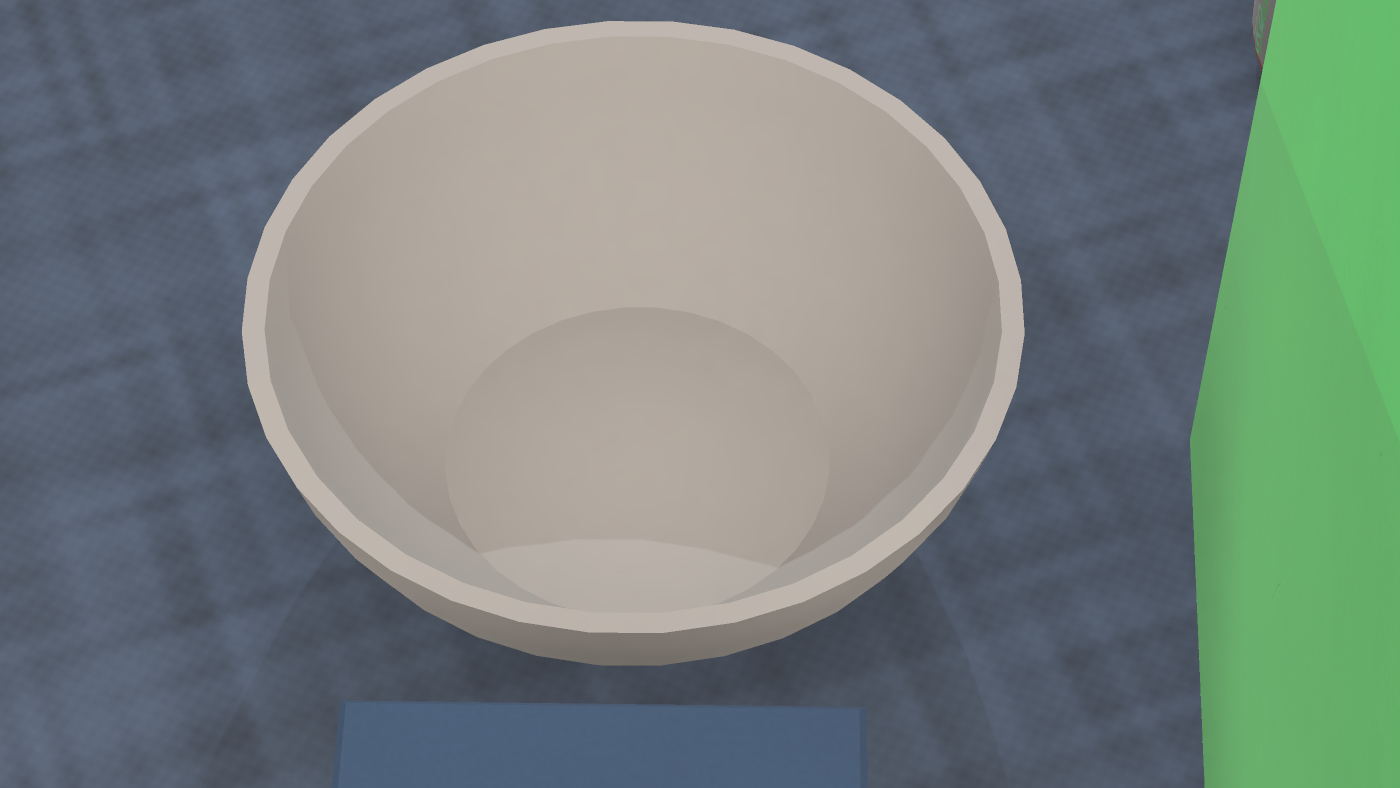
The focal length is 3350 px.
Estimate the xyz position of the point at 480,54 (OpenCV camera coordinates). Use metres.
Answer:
(-0.031, -0.048, 0.473)

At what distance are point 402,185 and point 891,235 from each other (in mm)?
69

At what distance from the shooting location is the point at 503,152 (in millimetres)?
481

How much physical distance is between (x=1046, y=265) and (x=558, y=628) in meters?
0.12

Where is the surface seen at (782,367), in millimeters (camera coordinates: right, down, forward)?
(12, -4, 483)

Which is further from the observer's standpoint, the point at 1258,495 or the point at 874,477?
the point at 874,477

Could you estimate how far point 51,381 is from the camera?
487 mm

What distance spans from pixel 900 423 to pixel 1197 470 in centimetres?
4.2

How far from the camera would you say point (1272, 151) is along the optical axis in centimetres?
40.6

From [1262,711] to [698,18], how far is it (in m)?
0.18

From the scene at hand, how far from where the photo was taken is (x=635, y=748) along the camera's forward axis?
0.38 metres

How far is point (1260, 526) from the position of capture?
40.2 centimetres

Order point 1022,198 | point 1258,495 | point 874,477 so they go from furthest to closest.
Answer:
1. point 1022,198
2. point 874,477
3. point 1258,495

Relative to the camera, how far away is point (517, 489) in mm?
470

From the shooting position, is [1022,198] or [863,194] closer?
[863,194]

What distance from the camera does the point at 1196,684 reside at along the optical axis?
1.495ft

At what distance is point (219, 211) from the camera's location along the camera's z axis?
19.94 inches
